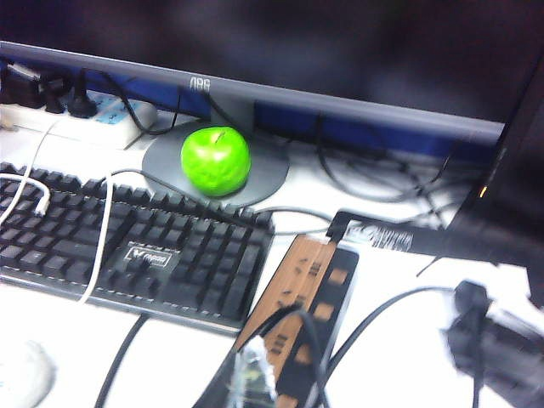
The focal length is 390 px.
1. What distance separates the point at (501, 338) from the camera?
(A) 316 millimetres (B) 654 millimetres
(A)
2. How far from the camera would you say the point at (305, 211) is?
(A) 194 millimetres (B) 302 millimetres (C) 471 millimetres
(C)
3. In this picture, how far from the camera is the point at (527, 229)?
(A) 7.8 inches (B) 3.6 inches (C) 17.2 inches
(C)
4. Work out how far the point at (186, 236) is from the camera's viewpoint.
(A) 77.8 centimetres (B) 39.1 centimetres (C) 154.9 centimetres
(B)
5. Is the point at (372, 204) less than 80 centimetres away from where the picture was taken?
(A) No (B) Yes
(B)
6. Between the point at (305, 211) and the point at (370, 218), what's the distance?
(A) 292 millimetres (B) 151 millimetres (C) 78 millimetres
(C)
